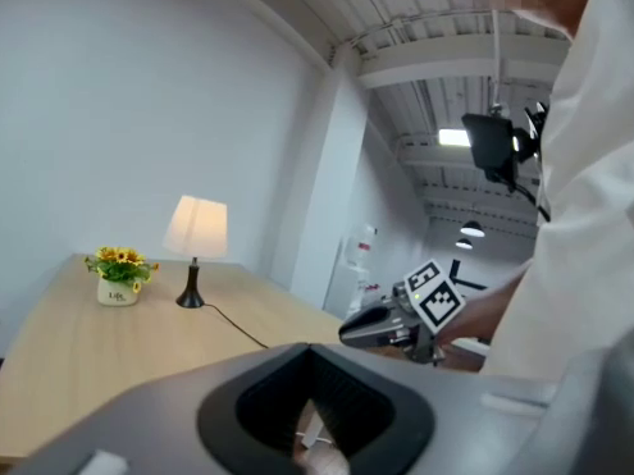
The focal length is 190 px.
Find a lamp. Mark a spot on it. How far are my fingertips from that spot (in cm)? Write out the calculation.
Where the fingertips would meet: at (310, 339), depth ≈ 11.0 cm
Lamp: at (196, 228), depth ≈ 50.4 cm
Ahead = object depth − fingertip depth = 50.4 − 11.0 = 39.4 cm
Right of the fingertips ≈ -28.9 cm
Down from the fingertips ≈ -11.5 cm
Straight-line distance = √(ahead² + right² + down²) = √(39.4² + (-28.9)² + (-11.5)²) = 50.2 cm
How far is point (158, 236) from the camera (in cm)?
89.6
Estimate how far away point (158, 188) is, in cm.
84.2
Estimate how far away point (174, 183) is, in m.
0.894
